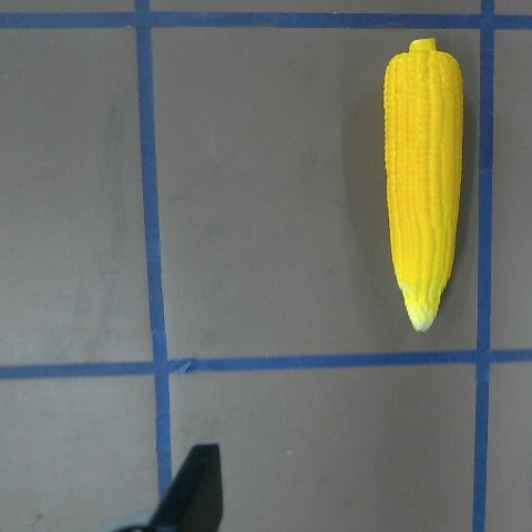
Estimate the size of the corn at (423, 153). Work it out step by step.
Actual span: about 19.0 cm
Edges: (423, 39), (423, 330)
Apparent span = 330 - 39 = 291 px
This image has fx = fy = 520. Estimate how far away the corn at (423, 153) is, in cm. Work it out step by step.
Distance from the camera = focal length * actual span / apparent span = 520 * 19.0 / 291 = 34.0 cm
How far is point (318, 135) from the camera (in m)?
0.36
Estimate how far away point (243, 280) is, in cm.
36.7
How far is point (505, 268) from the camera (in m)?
0.38
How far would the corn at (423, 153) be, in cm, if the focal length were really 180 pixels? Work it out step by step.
Distance from the camera = focal length * actual span / apparent span = 180 * 19.0 / 291 = 11.8 cm
